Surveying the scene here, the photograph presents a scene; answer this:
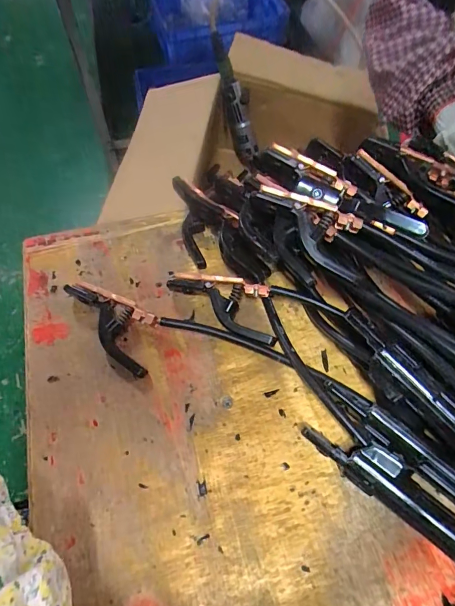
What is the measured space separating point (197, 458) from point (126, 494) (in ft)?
0.20

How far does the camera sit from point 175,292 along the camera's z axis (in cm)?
39.8

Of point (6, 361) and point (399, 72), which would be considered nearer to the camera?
point (399, 72)

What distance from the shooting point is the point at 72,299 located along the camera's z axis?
0.39 m

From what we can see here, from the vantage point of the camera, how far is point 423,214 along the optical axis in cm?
39.3

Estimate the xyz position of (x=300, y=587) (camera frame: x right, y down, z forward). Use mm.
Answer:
(53, 207, 286)

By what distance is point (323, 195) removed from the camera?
35.1 cm

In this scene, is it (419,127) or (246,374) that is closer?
(246,374)

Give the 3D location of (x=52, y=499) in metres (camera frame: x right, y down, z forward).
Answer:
(-0.138, 0.155, 0.311)

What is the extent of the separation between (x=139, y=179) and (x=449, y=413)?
0.81m

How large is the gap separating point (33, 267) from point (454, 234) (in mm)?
436

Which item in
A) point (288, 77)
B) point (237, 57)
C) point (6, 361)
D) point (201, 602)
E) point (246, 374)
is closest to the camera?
point (201, 602)

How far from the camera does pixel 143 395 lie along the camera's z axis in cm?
35.1

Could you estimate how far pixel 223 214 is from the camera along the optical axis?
0.40 metres

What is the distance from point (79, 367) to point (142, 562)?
16.7 centimetres

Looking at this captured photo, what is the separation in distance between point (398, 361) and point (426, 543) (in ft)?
0.45

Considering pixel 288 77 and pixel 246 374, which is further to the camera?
pixel 288 77

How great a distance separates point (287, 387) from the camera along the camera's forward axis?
356mm

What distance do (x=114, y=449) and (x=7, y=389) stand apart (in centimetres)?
96.2

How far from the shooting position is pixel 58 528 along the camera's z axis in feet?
0.99

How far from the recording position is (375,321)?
0.32 m

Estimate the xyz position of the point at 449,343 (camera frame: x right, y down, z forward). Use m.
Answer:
(0.175, 0.032, 0.310)

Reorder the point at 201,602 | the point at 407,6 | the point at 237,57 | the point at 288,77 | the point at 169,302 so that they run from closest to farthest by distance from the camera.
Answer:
1. the point at 201,602
2. the point at 169,302
3. the point at 407,6
4. the point at 237,57
5. the point at 288,77
